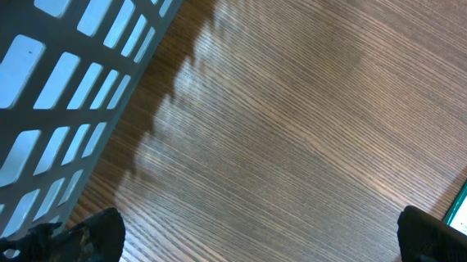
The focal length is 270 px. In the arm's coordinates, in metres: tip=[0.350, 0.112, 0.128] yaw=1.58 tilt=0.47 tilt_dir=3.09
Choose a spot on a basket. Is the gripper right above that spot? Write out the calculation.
Basket: pixel (74, 55)
Where the gripper would land: (256, 168)
Error right in the picture ~ -0.099 m
Error up in the picture ~ 0.073 m
Picture right, in the arm's axes = (cos(yaw), sin(yaw)) = (cos(1.58), sin(1.58)) = (-0.009, 1.000)
Picture up, in the arm's axes = (-sin(yaw), cos(yaw)) = (-1.000, -0.009)
Move = error right * picture right + error up * picture up = -0.099 * (-0.009, 1.000) + 0.073 * (-1.000, -0.009) = (-0.072, -0.100) m
Goal = tip + move = (0.350, 0.112) + (-0.072, -0.100) = (0.278, 0.012) m
Distance to move = sqrt((-0.072)**2 + (-0.100)**2) = 0.123 m
Lined up (within 0.02 m)? 0.123 >= 0.02, so no
